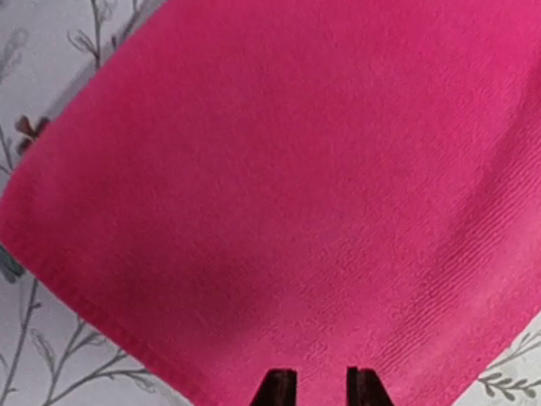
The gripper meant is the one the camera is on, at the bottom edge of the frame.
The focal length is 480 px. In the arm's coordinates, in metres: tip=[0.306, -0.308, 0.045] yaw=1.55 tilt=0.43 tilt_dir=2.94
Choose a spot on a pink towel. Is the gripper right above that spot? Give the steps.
Pink towel: pixel (354, 156)
Going straight down, the gripper lands at: (310, 324)
Gap right in the image ≈ 0.012 m
Gap up in the image ≈ 0.048 m
Image right, in the arm's axes = (cos(yaw), sin(yaw)) = (cos(1.55), sin(1.55)) = (0.021, 1.000)
Image up, in the arm's axes = (-sin(yaw), cos(yaw)) = (-1.000, 0.021)
Move = gap right · image right + gap up · image up = 0.012 · (0.021, 1.000) + 0.048 · (-1.000, 0.021) = (-0.048, 0.013) m
Goal = tip + move = (0.306, -0.308) + (-0.048, 0.013) = (0.258, -0.295) m
Length of the move = √((-0.048)² + 0.013²) = 0.050 m
Lined up (within 0.02 m)? 0.050 ≥ 0.02, so no
